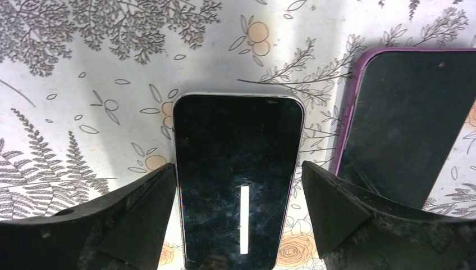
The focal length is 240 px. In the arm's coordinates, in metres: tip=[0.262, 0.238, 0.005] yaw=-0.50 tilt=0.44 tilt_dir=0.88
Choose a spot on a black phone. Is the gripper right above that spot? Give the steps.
Black phone: pixel (238, 180)
Spot straight below the gripper: (239, 167)
Offset right in the picture ≈ -0.001 m
Offset up in the picture ≈ -0.005 m
Picture right, in the arm's axes = (cos(yaw), sin(yaw)) = (cos(-0.50), sin(-0.50)) = (0.878, -0.479)
Picture up, in the arm's axes = (-sin(yaw), cos(yaw)) = (0.479, 0.878)
Move = offset right × picture right + offset up × picture up = -0.001 × (0.878, -0.479) + (-0.005) × (0.479, 0.878) = (-0.003, -0.004) m
Goal = tip + move = (0.262, 0.238) + (-0.003, -0.004) = (0.259, 0.234) m
Distance to move = √((-0.003)² + (-0.004)²) = 0.005 m
Lined up (within 0.02 m)? 0.005 < 0.02, so yes
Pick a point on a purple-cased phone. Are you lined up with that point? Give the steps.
Purple-cased phone: pixel (410, 124)
Spot straight below the gripper: (239, 167)
Offset right in the picture ≈ 0.099 m
Offset up in the picture ≈ 0.028 m
Picture right, in the arm's axes = (cos(yaw), sin(yaw)) = (cos(-0.50), sin(-0.50)) = (0.878, -0.479)
Picture up, in the arm's axes = (-sin(yaw), cos(yaw)) = (0.479, 0.878)
Move = offset right × picture right + offset up × picture up = 0.099 × (0.878, -0.479) + 0.028 × (0.479, 0.878) = (0.100, -0.023) m
Goal = tip + move = (0.262, 0.238) + (0.100, -0.023) = (0.362, 0.215) m
Distance to move = √(0.100² + (-0.023)²) = 0.103 m
Lined up (within 0.02 m)? 0.103 ≥ 0.02, so no
